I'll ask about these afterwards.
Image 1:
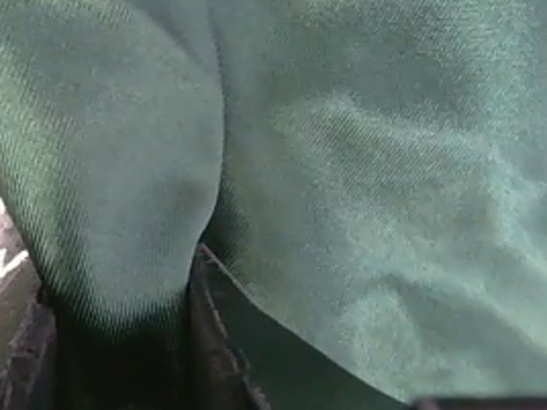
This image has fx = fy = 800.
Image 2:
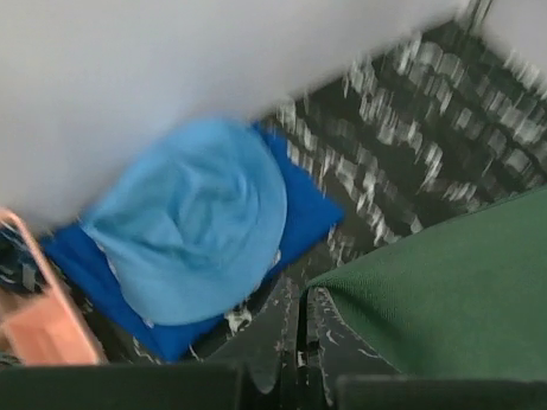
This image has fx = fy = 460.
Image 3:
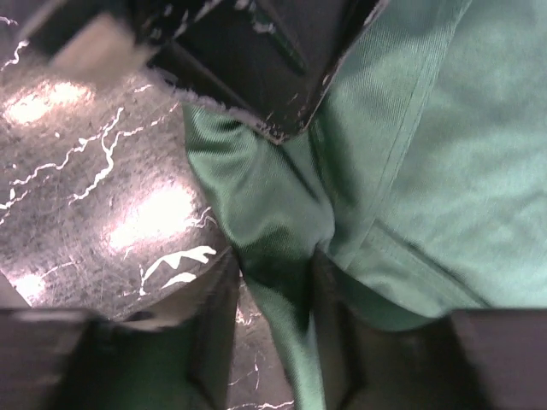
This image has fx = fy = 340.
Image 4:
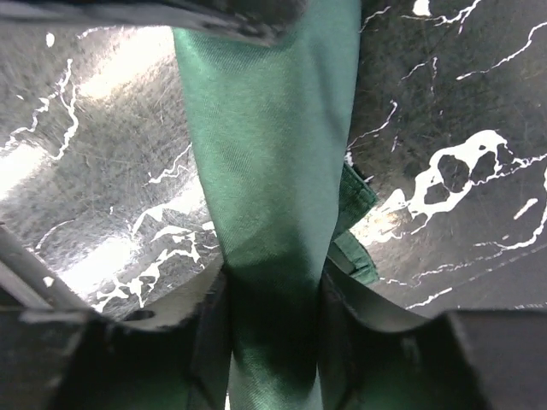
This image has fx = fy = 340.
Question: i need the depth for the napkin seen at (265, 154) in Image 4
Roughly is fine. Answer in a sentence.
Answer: In camera coordinates, the napkin seen at (265, 154) in Image 4 has a depth of 98 mm.

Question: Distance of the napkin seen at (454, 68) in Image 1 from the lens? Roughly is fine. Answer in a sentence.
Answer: Seen from the camera, the napkin seen at (454, 68) in Image 1 lies at a depth of 149 mm.

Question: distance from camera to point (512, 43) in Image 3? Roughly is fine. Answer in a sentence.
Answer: The camera sees point (512, 43) in Image 3 at a depth of 141 mm.

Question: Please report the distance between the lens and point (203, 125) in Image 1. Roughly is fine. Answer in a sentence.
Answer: From where the picture was taken, point (203, 125) in Image 1 is about 127 mm away.

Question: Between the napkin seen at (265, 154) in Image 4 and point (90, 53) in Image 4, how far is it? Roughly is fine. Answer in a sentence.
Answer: The segment joining point (90, 53) in Image 4 and the napkin seen at (265, 154) in Image 4 has a length of 82 mm.

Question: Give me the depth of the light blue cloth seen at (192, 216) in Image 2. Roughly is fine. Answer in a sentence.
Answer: As far as I can tell, the light blue cloth seen at (192, 216) in Image 2 is 573 mm from the camera.

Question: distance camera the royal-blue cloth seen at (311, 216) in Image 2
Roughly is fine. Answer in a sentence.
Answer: The royal-blue cloth seen at (311, 216) in Image 2 is at a depth of 603 mm.

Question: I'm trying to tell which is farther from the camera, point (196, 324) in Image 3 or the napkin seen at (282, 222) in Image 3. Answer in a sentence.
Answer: Of point (196, 324) in Image 3 and the napkin seen at (282, 222) in Image 3, the one sitting further away is the napkin seen at (282, 222) in Image 3.

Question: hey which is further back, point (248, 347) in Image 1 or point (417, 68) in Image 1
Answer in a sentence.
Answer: Of point (248, 347) in Image 1 and point (417, 68) in Image 1, the camera is farther from point (417, 68) in Image 1.

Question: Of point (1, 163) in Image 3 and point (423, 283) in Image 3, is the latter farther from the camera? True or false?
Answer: True.

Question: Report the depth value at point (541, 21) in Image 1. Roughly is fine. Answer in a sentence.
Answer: Measured from the camera, point (541, 21) in Image 1 is 150 mm away.

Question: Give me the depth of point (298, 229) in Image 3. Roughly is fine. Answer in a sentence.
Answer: Point (298, 229) in Image 3 sits 135 mm from the camera.

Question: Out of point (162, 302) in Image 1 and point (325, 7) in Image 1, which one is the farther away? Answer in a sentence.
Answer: Ranking point (162, 302) in Image 1 and point (325, 7) in Image 1 by depth, the farther comes out as point (325, 7) in Image 1.

